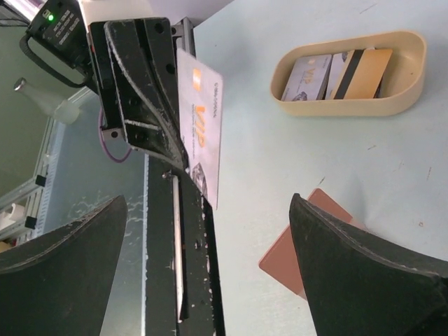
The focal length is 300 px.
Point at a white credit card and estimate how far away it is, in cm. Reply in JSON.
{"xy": [198, 78], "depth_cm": 16.3}
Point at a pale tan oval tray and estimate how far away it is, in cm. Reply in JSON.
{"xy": [404, 71], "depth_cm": 38.1}
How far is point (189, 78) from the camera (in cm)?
17.3
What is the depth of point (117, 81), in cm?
24.0
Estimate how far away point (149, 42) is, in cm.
23.1
